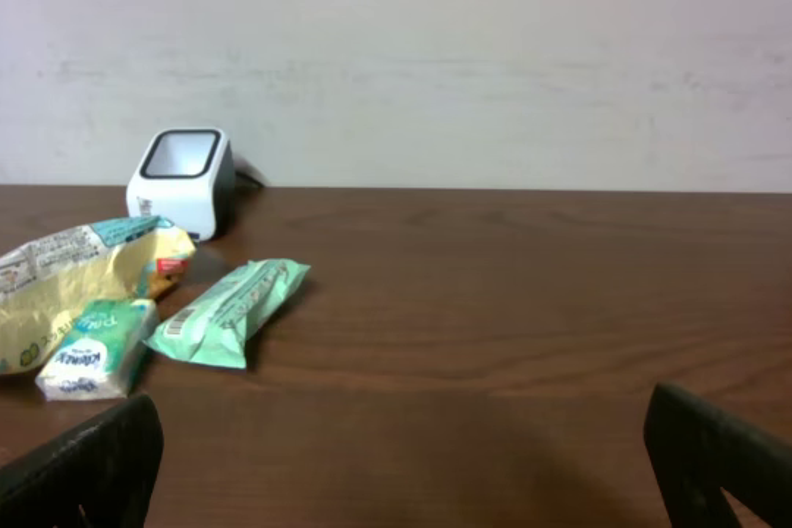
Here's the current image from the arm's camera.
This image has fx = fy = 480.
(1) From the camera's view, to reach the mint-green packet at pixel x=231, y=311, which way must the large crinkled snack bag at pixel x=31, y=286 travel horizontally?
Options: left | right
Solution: right
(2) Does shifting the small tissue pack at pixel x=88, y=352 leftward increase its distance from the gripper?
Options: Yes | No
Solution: Yes
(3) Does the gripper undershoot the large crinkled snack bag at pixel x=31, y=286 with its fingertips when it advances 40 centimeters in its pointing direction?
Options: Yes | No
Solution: No
